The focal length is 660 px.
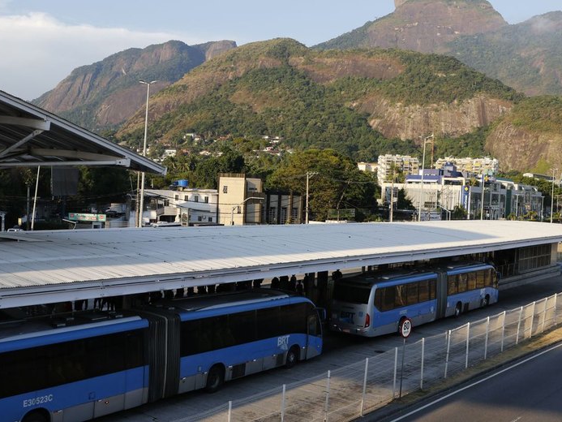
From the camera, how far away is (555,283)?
48809 mm

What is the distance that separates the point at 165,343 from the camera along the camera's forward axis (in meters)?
17.2

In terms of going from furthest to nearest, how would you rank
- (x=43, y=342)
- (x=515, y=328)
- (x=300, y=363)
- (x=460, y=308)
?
1. (x=460, y=308)
2. (x=515, y=328)
3. (x=300, y=363)
4. (x=43, y=342)

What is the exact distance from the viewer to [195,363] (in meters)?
18.0

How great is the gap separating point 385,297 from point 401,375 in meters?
7.36

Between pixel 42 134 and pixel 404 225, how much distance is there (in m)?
24.4

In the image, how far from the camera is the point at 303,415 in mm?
16211

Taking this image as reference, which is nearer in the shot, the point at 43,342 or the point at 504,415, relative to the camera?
the point at 43,342

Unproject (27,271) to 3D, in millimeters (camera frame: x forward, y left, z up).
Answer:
(15578, 5940, -1419)

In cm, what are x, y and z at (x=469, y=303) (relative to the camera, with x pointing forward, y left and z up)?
(3387, -974, -481)

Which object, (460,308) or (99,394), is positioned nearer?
(99,394)

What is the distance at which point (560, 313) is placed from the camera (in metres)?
32.4

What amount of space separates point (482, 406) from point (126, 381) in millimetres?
9772

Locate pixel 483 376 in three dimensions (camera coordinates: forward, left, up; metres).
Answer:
(21.70, -6.73, -5.50)

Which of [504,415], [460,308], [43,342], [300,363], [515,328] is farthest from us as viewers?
[460,308]

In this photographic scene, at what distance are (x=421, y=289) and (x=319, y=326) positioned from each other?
25.1 ft

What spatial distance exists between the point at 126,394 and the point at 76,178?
43.7 feet

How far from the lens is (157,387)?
55.8 feet

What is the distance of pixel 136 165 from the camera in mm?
21852

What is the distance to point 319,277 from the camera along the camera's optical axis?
95.1ft

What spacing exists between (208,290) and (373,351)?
23.7ft

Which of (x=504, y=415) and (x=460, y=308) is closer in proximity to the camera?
(x=504, y=415)

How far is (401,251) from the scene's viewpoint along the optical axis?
27.2 meters
